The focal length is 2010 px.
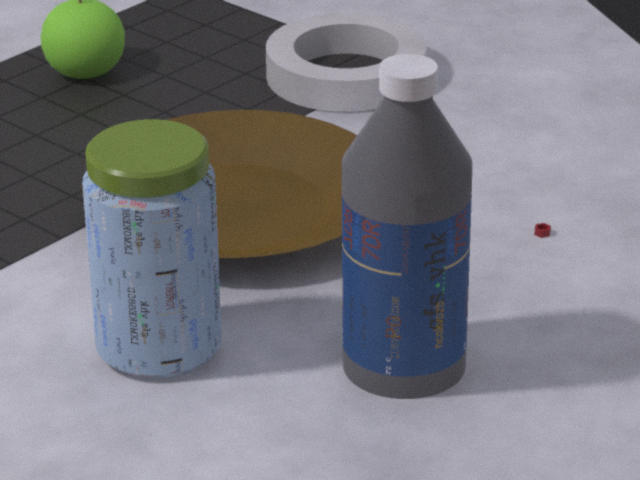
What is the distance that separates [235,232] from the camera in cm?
125.3

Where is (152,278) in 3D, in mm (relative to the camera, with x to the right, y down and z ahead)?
(-90, 21, 1084)

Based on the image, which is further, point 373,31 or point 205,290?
point 373,31

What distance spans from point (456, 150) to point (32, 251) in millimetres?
318

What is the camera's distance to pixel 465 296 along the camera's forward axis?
3.598 ft

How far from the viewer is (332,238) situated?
120.7 centimetres

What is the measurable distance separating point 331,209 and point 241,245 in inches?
2.71

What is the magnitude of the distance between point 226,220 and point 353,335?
0.632 feet

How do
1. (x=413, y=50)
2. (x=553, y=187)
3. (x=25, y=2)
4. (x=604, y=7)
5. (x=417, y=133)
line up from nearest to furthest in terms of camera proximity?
(x=417, y=133) → (x=553, y=187) → (x=413, y=50) → (x=25, y=2) → (x=604, y=7)

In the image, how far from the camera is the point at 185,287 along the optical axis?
43.06 inches

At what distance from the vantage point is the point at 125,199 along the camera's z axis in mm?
1066

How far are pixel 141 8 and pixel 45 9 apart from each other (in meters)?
0.07

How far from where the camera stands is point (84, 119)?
139.7cm

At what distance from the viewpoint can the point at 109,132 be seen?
3.600ft

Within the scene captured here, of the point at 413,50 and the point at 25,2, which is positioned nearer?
the point at 413,50

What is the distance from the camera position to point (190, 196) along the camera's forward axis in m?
1.07

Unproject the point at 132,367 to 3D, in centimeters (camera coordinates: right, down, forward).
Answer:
(-10.4, 7.1, 111.6)
